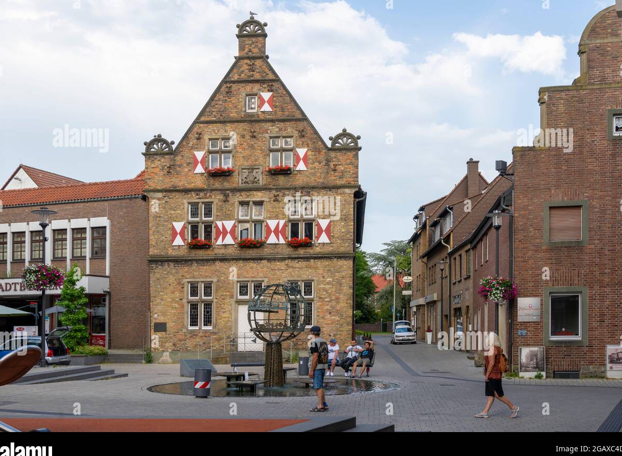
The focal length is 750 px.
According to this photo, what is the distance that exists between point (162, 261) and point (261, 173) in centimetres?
600

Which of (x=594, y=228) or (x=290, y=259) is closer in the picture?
(x=594, y=228)

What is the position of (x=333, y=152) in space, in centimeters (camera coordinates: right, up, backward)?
(101, 338, -3329)

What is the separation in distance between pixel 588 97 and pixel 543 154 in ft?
7.66

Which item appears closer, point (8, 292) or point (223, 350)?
point (223, 350)

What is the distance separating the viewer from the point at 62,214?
131ft

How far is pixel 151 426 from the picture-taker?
9.79 m

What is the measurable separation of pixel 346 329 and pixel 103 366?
1020 cm

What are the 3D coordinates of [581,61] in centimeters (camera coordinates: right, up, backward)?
(896, 551, -2473)

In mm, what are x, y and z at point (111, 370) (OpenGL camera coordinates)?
(-6788, -4858, -25368)

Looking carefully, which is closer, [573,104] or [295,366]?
[573,104]

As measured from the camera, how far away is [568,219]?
79.7ft

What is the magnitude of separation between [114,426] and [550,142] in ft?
60.7

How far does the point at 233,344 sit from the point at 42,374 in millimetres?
11861

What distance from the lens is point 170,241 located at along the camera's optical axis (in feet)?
111

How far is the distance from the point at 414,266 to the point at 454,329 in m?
28.0

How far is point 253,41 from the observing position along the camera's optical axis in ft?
113

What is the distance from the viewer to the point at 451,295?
46130 mm

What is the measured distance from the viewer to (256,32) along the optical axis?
34473 millimetres

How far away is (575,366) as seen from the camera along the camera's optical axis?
940 inches

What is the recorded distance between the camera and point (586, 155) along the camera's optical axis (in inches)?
950
